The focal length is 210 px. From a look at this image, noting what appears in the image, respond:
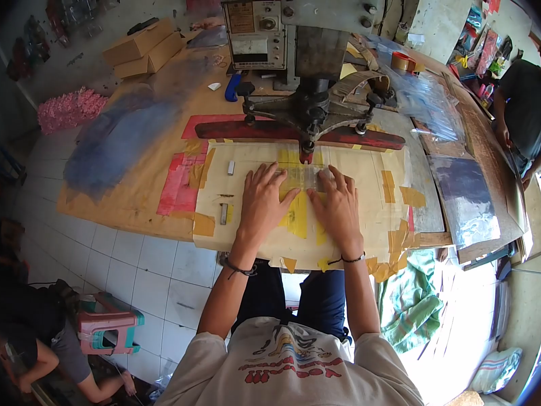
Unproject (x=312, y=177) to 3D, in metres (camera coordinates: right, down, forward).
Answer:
(0.092, -0.057, 0.448)

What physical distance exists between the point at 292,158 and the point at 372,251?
27.4cm

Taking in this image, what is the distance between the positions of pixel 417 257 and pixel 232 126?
1.352m

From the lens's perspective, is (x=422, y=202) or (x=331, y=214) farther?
(x=422, y=202)

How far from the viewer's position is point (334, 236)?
1.208 feet

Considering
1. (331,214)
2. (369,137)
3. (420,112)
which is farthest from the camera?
(420,112)

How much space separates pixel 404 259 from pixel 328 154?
1.000 ft

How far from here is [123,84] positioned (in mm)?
647

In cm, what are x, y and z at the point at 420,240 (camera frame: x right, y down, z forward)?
(34.7, 8.9, 38.4)

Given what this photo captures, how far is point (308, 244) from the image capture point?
0.398 metres

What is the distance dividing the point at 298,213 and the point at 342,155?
0.184 meters

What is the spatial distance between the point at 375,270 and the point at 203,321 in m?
0.376

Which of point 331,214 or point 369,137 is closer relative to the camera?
point 331,214

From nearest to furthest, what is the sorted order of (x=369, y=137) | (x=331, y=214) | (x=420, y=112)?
1. (x=331, y=214)
2. (x=369, y=137)
3. (x=420, y=112)

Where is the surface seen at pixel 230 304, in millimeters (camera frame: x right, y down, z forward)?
(-76, 195, 359)

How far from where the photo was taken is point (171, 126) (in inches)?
20.20

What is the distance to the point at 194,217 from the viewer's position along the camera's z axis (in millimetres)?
411

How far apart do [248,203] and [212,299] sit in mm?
203

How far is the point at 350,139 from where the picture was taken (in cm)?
41.8

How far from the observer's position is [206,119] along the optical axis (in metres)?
0.526

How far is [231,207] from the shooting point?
418mm

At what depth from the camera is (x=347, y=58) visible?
68.1 cm

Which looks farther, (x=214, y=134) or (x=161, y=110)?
(x=161, y=110)
